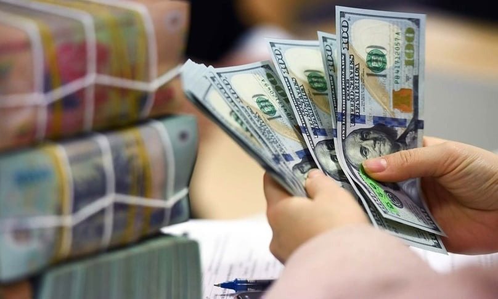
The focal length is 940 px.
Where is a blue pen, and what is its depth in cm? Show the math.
Location: (246, 285)
Endpoints: (214, 285), (273, 280)
Size in pixels = sqrt((273 - 214)**2 + (285 - 280)**2) = 59 px
True size ~ 4.1 cm
Distance = focal length * true size / size in pixels = 940 * 4.1 / 59 = 65.3 cm
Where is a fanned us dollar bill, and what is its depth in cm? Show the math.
Location: (382, 104)
Endpoints: (373, 12), (395, 221)
Size in pixels = sqrt((395 - 373)**2 + (221 - 12)**2) = 210 px
True size ~ 15.0 cm
Distance = focal length * true size / size in pixels = 940 * 15.0 / 210 = 67.1 cm
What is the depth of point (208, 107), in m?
0.575
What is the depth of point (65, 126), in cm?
51.1
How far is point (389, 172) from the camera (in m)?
0.640
